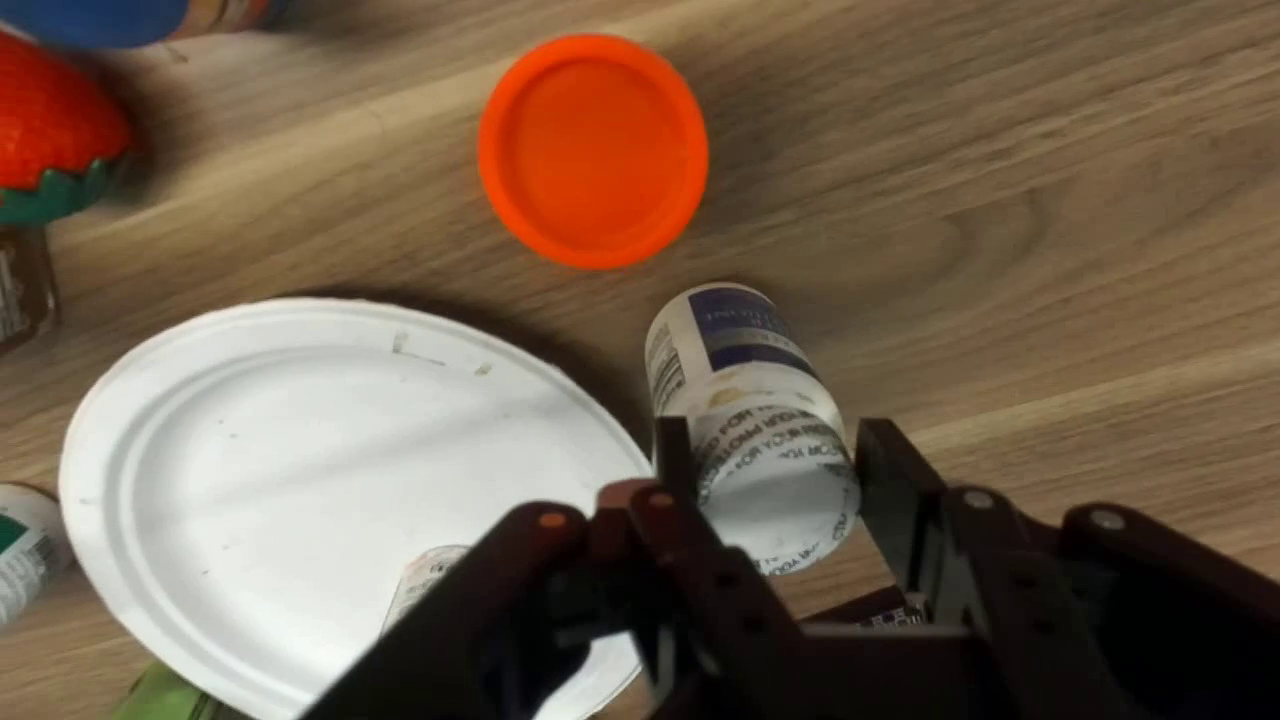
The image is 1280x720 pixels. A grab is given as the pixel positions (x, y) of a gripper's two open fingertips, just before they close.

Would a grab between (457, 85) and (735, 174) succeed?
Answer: Yes

